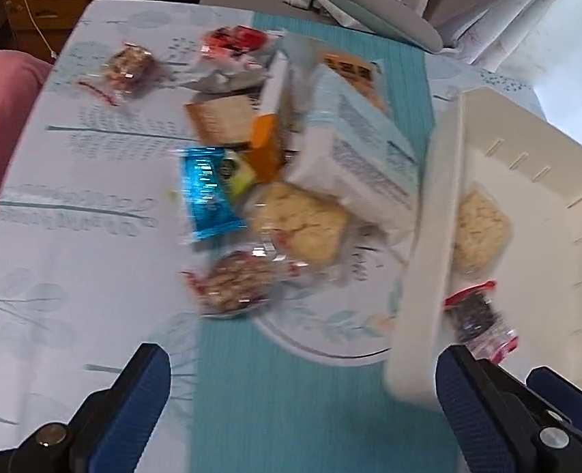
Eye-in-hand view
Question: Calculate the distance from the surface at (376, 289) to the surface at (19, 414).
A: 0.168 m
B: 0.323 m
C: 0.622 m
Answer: B

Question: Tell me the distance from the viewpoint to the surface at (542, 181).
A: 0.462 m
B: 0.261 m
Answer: A

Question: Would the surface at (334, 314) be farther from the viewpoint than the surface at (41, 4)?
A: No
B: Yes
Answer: A

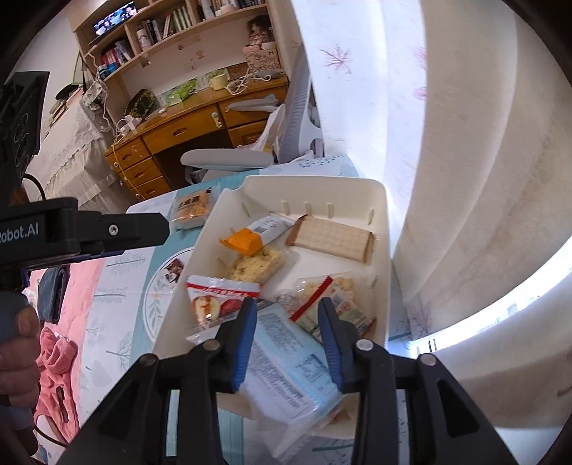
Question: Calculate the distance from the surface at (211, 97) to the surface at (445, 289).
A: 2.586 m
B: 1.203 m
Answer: B

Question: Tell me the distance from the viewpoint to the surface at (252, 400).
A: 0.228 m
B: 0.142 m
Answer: B

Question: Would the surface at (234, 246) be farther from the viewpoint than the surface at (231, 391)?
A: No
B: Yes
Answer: B

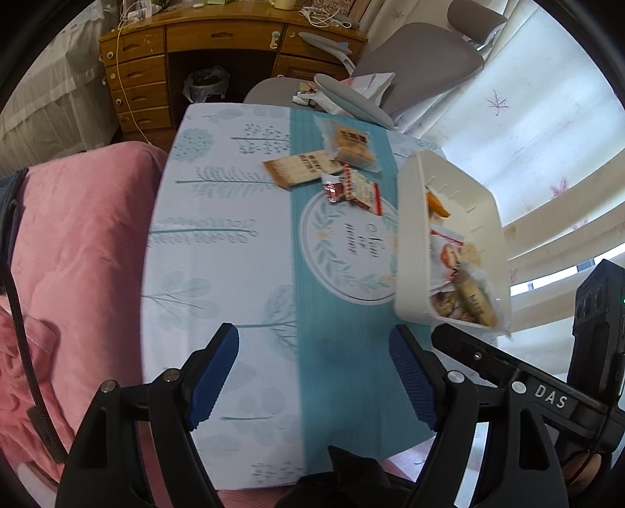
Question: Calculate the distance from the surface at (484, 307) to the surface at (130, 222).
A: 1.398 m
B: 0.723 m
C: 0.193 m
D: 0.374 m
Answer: B

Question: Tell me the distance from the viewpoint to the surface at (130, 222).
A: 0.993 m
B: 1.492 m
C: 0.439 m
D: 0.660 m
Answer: C

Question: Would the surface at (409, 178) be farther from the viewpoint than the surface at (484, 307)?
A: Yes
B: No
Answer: A

